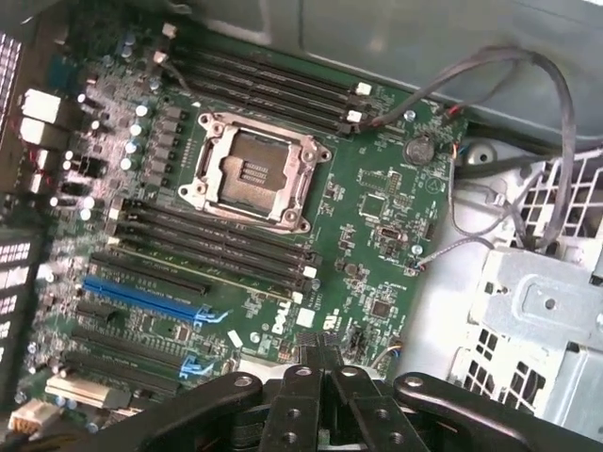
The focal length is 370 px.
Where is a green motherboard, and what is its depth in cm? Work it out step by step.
Position in the image: (143, 254)
Endpoints: (58, 195), (418, 286)
Apparent size = √((418 − 58)² + (286 − 195)²) = 371 px
Real size ≈ 28.7 cm
Distance from the camera = focal length × real size ÷ apparent size = 370 × 28.7 ÷ 371 = 28.6 cm
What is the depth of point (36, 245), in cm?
28.1
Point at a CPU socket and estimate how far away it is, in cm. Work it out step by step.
Position in the image: (256, 165)
Endpoints: (199, 158), (308, 188)
Apparent size = √((308 − 199)² + (188 − 158)²) = 113 px
Real size ≈ 8.6 cm
Distance from the camera = focal length × real size ÷ apparent size = 370 × 8.6 ÷ 113 = 28.2 cm
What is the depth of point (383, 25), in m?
0.21
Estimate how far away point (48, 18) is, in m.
0.25
